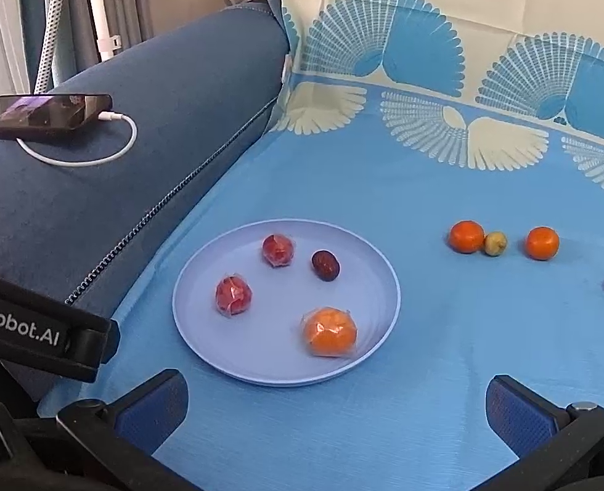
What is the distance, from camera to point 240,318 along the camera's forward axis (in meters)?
0.41

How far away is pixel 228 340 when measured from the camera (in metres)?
0.39

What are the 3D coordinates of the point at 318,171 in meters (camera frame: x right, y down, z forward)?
(0.022, -0.099, 0.611)

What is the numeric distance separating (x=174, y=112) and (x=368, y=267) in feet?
0.91

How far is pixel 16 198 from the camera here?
1.080ft

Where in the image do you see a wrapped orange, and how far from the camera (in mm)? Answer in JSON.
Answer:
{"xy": [330, 331], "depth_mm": 361}

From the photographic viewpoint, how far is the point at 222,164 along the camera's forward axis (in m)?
0.60

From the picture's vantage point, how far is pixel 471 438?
1.017 ft

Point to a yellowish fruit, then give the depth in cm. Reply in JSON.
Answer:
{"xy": [495, 244], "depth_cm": 46.8}

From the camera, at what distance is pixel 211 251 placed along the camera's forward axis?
454mm

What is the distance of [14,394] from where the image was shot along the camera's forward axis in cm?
30.7

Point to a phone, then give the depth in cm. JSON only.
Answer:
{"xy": [36, 116], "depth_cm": 38.0}

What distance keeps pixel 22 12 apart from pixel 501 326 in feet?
3.60

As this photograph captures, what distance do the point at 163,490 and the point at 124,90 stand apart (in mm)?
487

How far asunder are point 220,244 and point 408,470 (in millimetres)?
280

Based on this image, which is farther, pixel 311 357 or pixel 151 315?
pixel 151 315

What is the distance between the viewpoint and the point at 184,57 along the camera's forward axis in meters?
0.56

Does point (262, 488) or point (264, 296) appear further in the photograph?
point (264, 296)

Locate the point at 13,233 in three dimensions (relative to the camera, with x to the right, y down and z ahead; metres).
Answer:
(-0.231, -0.013, 0.318)

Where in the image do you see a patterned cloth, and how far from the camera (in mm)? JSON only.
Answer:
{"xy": [527, 90], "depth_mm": 652}

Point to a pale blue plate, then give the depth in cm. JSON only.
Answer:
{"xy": [242, 361], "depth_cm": 37.2}
